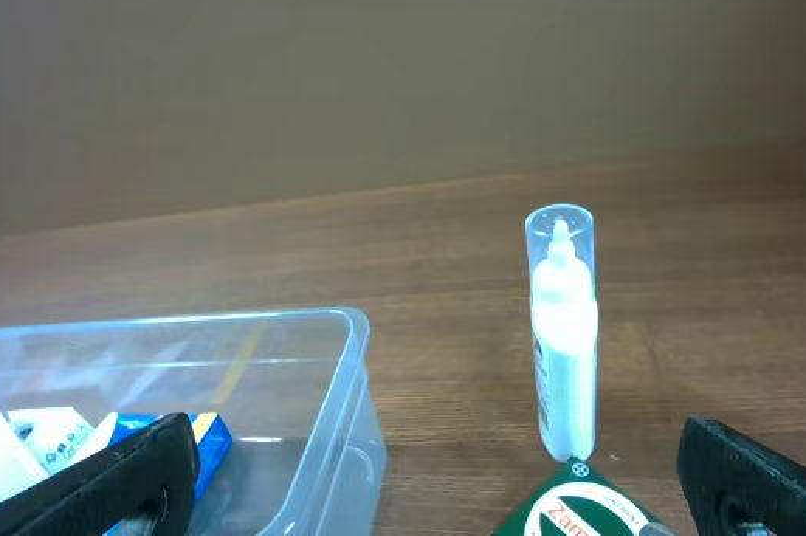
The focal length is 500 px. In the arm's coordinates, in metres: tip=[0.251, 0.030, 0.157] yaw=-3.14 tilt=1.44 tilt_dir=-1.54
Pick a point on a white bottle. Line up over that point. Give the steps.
White bottle: at (560, 223)
Spot straight below the gripper: below the image
Gap right in the image: about 0.041 m
Gap up in the image: about 0.125 m
Image right, in the arm's axes = (cos(yaw), sin(yaw)) = (cos(-3.14), sin(-3.14)) = (-1.000, -0.002)
Image up, in the arm's axes = (-sin(yaw), cos(yaw)) = (0.002, -1.000)
Move = gap right * image right + gap up * image up = 0.041 * (-1.000, -0.002) + 0.125 * (0.002, -1.000) = (-0.041, -0.125) m
Goal = tip + move = (0.251, 0.030) + (-0.041, -0.125) = (0.210, -0.095) m
Length of the move = sqrt((-0.041)^2 + (-0.125)^2) = 0.132 m
Already lined up (within 0.02 m)? 0.132 >= 0.02, so no
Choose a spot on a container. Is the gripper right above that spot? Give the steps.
Container: at (264, 367)
Spot straight below the gripper: below the image
Gap right in the image: about -0.131 m
Gap up in the image: about 0.150 m
Image right, in the arm's axes = (cos(yaw), sin(yaw)) = (cos(-3.14), sin(-3.14)) = (-1.000, -0.002)
Image up, in the arm's axes = (-sin(yaw), cos(yaw)) = (0.002, -1.000)
Move = gap right * image right + gap up * image up = -0.131 * (-1.000, -0.002) + 0.150 * (0.002, -1.000) = (0.131, -0.150) m
Goal = tip + move = (0.251, 0.030) + (0.131, -0.150) = (0.382, -0.120) m
Length of the move = sqrt(0.131^2 + (-0.150)^2) = 0.199 m
Lined up (within 0.02 m)? 0.199 >= 0.02, so no
